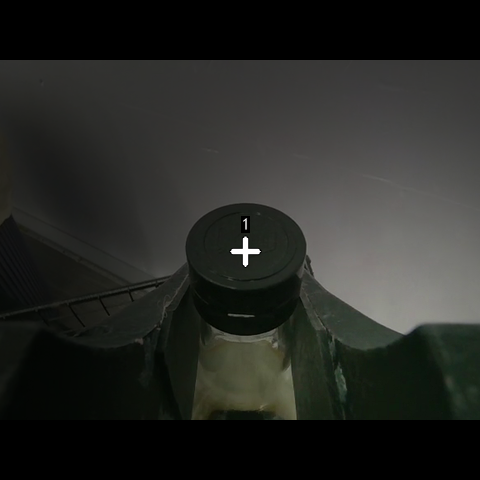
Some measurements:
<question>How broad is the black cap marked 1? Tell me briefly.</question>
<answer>About 0.028 m, judging by the image.</answer>
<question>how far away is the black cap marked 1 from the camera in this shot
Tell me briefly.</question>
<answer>About 0.091 m.</answer>
